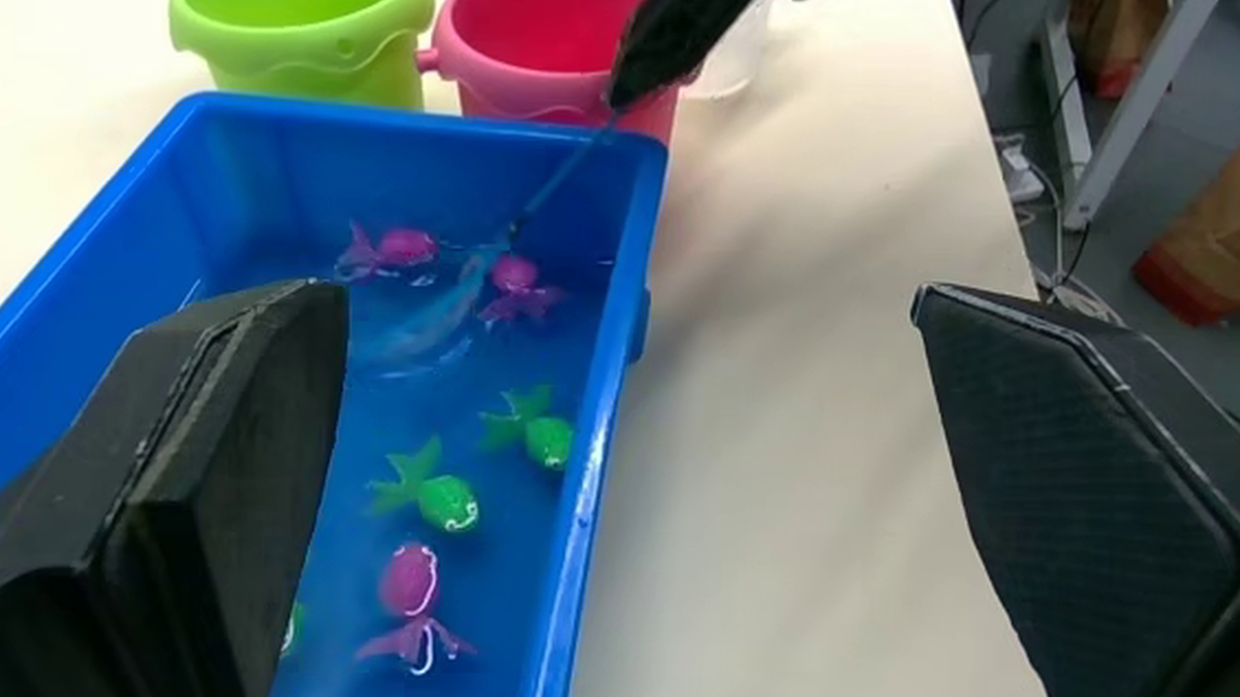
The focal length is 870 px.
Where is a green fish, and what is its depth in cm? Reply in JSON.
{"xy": [445, 500], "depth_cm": 25.6}
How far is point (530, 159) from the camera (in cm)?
30.6
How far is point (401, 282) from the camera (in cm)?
33.9
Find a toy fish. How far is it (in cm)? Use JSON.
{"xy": [412, 574], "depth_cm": 24.1}
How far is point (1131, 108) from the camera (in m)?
1.249
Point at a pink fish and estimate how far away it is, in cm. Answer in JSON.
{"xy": [407, 247], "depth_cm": 33.9}
